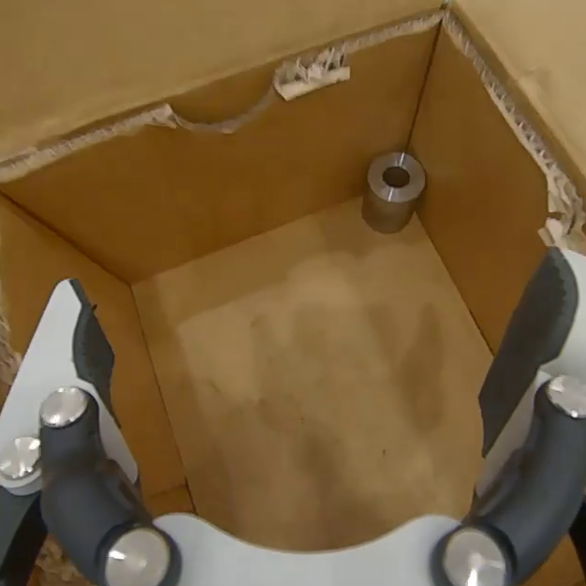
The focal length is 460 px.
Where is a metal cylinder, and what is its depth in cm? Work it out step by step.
Position in the image: (397, 174)
Edges: (366, 188), (419, 196)
Apparent size = sqrt((419 - 366)**2 + (196 - 188)**2) = 54 px
Physical size ~ 3.6 cm
Distance from the camera = focal length * physical size / apparent size = 460 * 3.6 / 54 = 30.7 cm
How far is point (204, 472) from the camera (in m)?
0.287
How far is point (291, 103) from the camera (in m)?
0.233
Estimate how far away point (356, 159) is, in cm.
30.4
